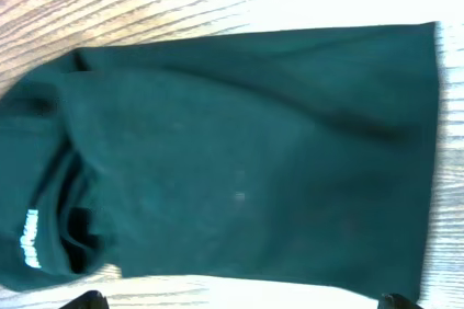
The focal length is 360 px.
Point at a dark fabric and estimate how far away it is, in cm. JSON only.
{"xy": [221, 156], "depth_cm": 24.9}
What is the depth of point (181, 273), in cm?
29.4
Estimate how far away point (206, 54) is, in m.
0.241
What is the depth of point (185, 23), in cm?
24.2
